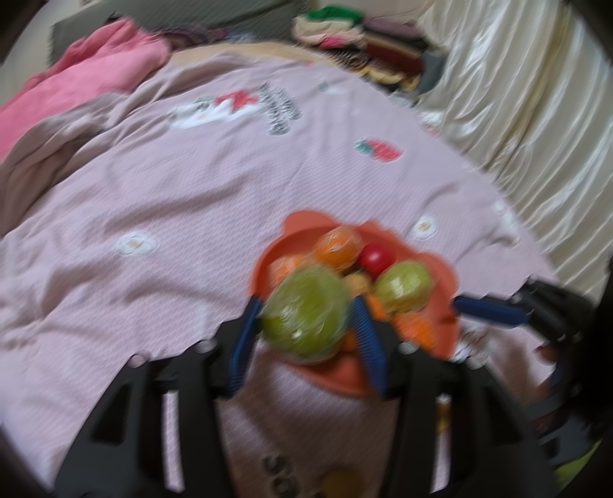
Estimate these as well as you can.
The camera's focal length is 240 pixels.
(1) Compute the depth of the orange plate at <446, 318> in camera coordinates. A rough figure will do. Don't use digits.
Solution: One hundred fifty-three millimetres.
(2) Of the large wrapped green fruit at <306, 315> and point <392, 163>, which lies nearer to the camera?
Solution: The large wrapped green fruit at <306, 315>.
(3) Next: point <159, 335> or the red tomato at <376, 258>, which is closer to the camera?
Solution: Point <159, 335>.
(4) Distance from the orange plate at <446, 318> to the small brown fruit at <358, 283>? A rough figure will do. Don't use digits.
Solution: Seventy-eight millimetres.
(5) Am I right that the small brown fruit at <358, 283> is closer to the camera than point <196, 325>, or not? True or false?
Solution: False.
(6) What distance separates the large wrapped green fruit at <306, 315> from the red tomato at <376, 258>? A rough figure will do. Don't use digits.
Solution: Ninety-nine millimetres.
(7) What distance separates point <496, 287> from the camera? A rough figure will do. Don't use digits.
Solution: Two hundred six millimetres.
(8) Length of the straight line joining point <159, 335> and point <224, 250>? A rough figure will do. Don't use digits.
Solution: Seventy-eight millimetres.
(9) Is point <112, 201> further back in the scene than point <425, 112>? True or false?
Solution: False.
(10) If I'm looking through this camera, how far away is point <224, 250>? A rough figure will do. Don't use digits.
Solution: One hundred sixty-eight millimetres.
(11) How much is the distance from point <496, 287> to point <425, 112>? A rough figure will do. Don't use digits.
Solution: One thousand two hundred ninety-six millimetres.
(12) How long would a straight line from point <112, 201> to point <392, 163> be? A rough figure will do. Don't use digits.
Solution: Three hundred twenty-nine millimetres.
